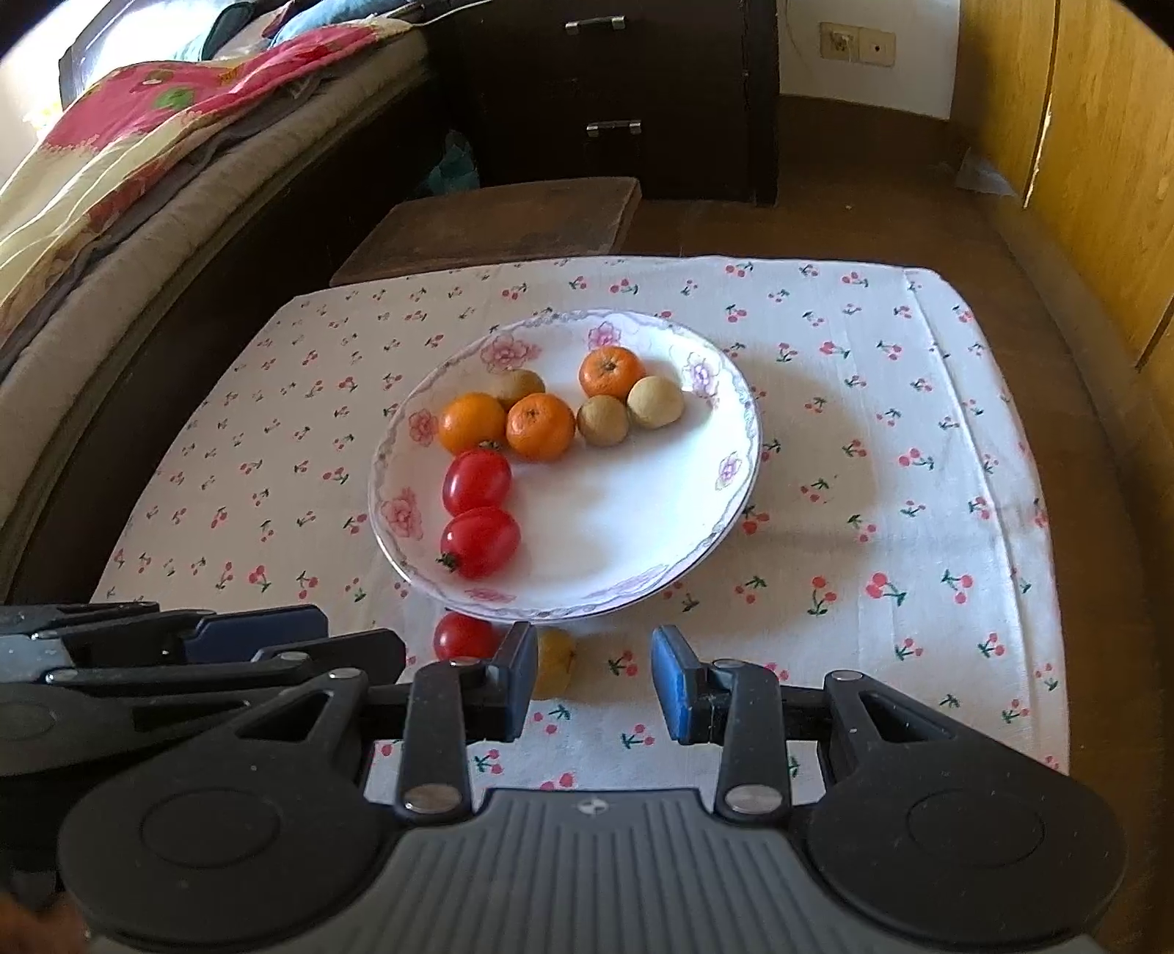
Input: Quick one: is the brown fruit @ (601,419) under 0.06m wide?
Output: yes
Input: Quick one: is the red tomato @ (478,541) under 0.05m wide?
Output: yes
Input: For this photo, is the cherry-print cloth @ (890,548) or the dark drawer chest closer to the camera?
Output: The cherry-print cloth is closest.
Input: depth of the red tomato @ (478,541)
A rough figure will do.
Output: The depth is 0.23m.
